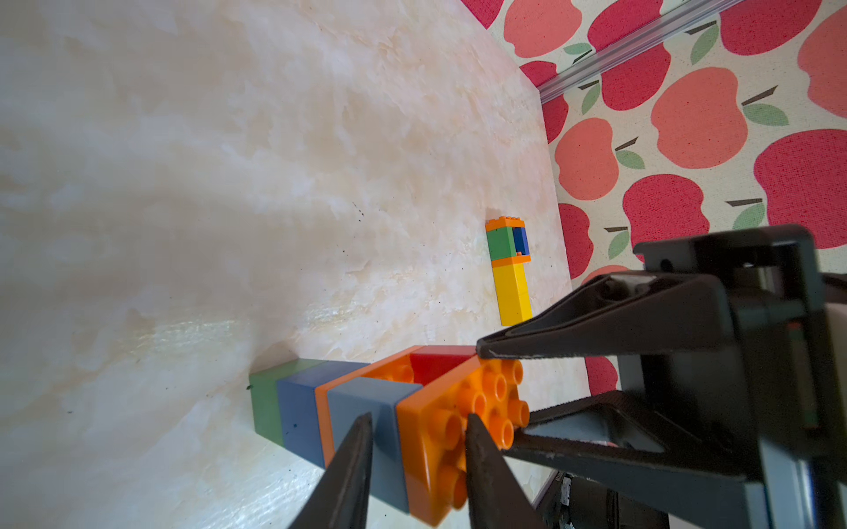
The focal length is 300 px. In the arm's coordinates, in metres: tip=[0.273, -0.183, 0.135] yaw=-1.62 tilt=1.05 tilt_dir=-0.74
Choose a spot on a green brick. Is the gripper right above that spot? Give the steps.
Green brick: pixel (263, 381)
Spot straight below the gripper: (418, 426)
Error right in the image: about -0.007 m
Error up in the image: about 0.007 m
Image right, in the arm's axes = (cos(yaw), sin(yaw)) = (cos(-1.62), sin(-1.62)) = (-0.049, -0.999)
Image up, in the arm's axes = (-sin(yaw), cos(yaw)) = (0.999, -0.049)
Move = error right * image right + error up * image up = -0.007 * (-0.049, -0.999) + 0.007 * (0.999, -0.049) = (0.007, 0.007) m
New position = tip + move = (0.273, -0.183) + (0.007, 0.007) = (0.280, -0.176) m
Distance to move = sqrt(0.007^2 + 0.007^2) = 0.010 m
Lined up (within 0.02 m)? 0.010 < 0.02, so yes
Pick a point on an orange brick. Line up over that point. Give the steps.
Orange brick: pixel (477, 388)
Spot straight below the gripper: (418, 426)
Error right in the image: about 0.022 m
Error up in the image: about 0.009 m
Image right, in the arm's axes = (cos(yaw), sin(yaw)) = (cos(-1.62), sin(-1.62)) = (-0.049, -0.999)
Image up, in the arm's axes = (-sin(yaw), cos(yaw)) = (0.999, -0.049)
Move = error right * image right + error up * image up = 0.022 * (-0.049, -0.999) + 0.009 * (0.999, -0.049) = (0.008, -0.022) m
New position = tip + move = (0.273, -0.183) + (0.008, -0.022) = (0.281, -0.205) m
Distance to move = sqrt(0.008^2 + (-0.022)^2) = 0.023 m
Lined up before moving (within 0.02 m)? 0.023 >= 0.02, so no
